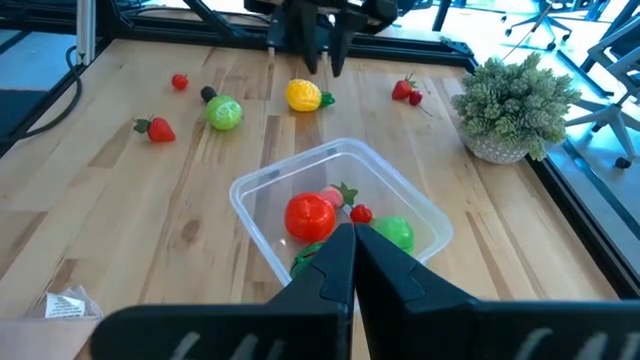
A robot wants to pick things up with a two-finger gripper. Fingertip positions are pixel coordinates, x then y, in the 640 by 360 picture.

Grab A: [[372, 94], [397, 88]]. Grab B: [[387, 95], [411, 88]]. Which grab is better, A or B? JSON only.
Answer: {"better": "B", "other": "finger_hits_object"}

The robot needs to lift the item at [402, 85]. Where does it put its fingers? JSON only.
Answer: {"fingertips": [[390, 92], [423, 101]]}

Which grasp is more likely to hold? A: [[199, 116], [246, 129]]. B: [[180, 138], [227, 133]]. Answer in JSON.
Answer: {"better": "A", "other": "slips"}

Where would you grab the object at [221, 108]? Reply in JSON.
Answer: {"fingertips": [[199, 123], [248, 119]]}

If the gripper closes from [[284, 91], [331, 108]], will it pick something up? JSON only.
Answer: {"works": true}

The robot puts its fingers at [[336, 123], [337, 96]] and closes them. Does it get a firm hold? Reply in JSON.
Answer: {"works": false, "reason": "slips"}

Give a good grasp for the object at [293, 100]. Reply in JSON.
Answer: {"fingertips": [[281, 101], [335, 106]]}

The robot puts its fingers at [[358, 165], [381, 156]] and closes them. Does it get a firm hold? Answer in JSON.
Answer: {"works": true}

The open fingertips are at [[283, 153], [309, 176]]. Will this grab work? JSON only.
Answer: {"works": true}

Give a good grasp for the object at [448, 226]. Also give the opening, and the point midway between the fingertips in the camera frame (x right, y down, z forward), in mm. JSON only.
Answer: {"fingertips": [[362, 176], [383, 151]], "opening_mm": 68, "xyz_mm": [68, -24, 463]}

